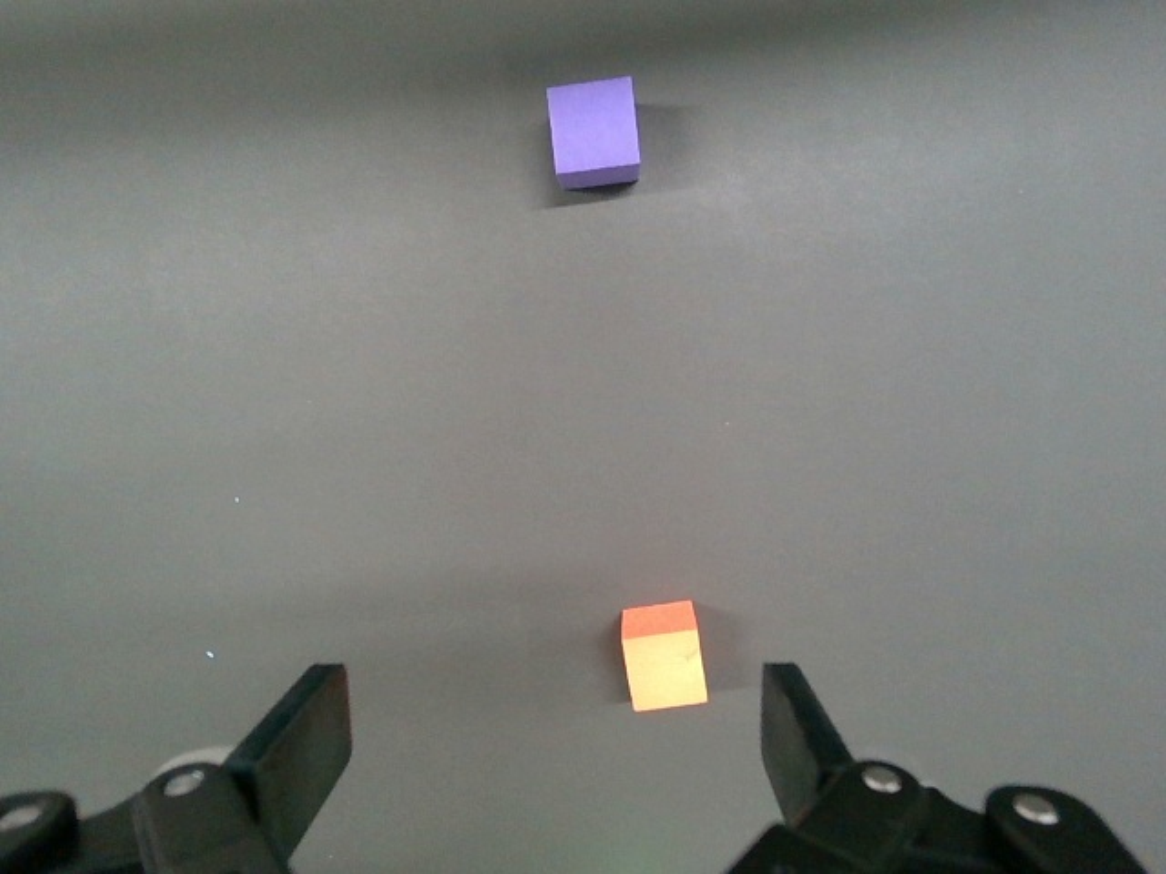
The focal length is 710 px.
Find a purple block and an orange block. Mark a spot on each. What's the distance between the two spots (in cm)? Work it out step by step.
Purple block: at (594, 133), depth ≈ 51.5 cm
Orange block: at (664, 656), depth ≈ 57.7 cm
Offset across the image ≈ 40.6 cm
Depth offset = 57.7 - 51.5 = 6.2 cm
Total distance = sqrt(offset across the image^2 + depth offset^2) = sqrt(40.6^2 + 6.2^2) = 41.1 cm
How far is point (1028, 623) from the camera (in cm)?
60.3
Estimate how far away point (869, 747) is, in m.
0.631
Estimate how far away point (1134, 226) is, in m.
0.546
